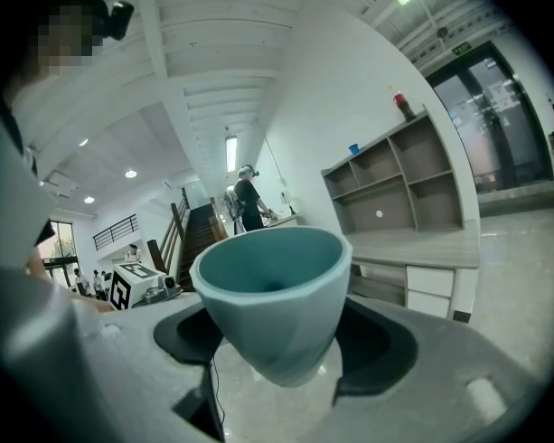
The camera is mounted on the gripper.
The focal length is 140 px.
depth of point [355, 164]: 2.8 feet
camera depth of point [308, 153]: 4.6 feet
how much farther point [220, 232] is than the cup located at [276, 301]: 8.3 feet
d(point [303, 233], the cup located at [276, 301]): 0.2 feet
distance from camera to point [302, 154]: 5.0 feet
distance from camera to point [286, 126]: 5.2 feet
